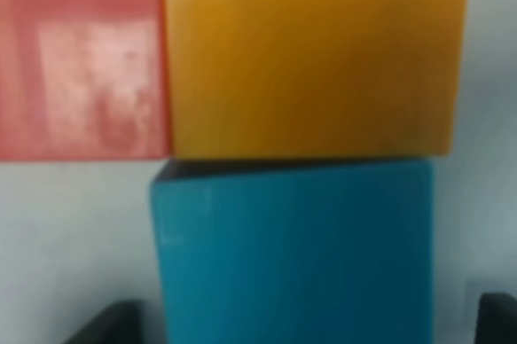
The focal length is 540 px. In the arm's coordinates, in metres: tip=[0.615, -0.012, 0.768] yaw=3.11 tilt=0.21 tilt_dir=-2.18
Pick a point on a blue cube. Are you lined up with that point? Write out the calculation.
Blue cube: at (296, 277)
Where the gripper would land: (295, 324)
Offset right in the image ≈ -0.005 m
Offset up in the image ≈ 0.021 m
Image right, in the arm's axes = (cos(yaw), sin(yaw)) = (cos(3.11), sin(3.11)) = (-1.000, 0.032)
Image up, in the arm's axes = (-sin(yaw), cos(yaw)) = (-0.032, -1.000)
Move = offset right * image right + offset up * image up = -0.005 * (-1.000, 0.032) + 0.021 * (-0.032, -1.000) = (0.004, -0.021) m
Goal = tip + move = (0.615, -0.012) + (0.004, -0.021) = (0.619, -0.033) m
Length of the move = sqrt(0.004^2 + (-0.021)^2) = 0.021 m
Lined up (within 0.02 m)? 0.021 >= 0.02, so no
